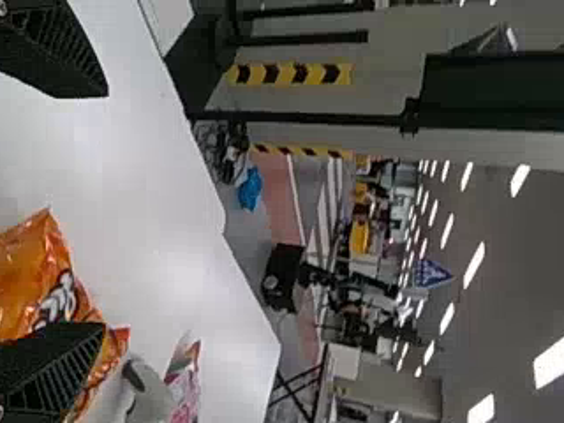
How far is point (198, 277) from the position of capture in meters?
0.754

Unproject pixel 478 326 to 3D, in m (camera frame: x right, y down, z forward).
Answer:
(3.074, 1.820, 6.255)

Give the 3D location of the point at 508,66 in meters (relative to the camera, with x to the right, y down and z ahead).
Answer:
(0.808, -0.523, 1.429)

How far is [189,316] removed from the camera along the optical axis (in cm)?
73.2

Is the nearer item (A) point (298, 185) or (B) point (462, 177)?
(A) point (298, 185)

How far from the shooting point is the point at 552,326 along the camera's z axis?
3957 millimetres

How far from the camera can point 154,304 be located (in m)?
0.606

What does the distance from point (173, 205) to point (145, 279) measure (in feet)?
0.427

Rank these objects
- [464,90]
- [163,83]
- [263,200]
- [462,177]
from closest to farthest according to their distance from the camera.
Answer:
[163,83]
[464,90]
[263,200]
[462,177]

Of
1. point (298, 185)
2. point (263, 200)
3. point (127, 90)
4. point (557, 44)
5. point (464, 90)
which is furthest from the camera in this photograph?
point (298, 185)

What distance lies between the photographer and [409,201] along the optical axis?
1446.6cm

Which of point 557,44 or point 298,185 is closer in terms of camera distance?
point 557,44

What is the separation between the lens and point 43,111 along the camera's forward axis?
0.366m

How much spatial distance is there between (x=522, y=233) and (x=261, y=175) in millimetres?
3535

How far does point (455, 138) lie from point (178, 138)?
2.298 meters

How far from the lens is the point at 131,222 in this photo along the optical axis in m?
0.524

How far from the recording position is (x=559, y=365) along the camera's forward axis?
3.526 metres

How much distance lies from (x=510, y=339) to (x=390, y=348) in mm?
5681

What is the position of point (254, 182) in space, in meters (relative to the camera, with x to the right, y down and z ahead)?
(-0.224, -0.233, 3.064)

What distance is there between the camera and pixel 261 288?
383.1 cm

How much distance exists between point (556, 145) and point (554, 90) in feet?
3.784

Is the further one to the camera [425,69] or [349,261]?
[349,261]

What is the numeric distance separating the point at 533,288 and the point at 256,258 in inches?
126.29
